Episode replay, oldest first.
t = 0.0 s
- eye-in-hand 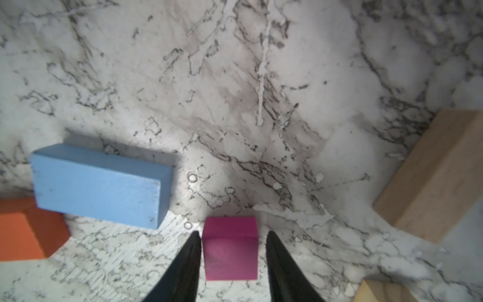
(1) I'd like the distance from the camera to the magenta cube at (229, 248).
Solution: 8.9 cm.
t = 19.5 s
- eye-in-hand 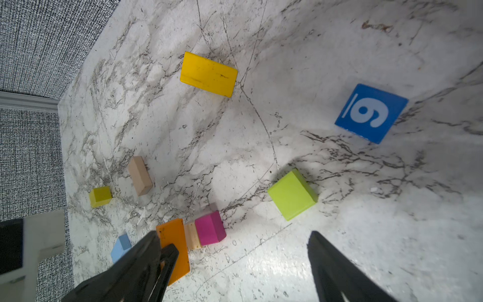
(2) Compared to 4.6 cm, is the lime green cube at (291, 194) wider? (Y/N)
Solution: N.
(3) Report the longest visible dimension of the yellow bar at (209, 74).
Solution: 5.8 cm.
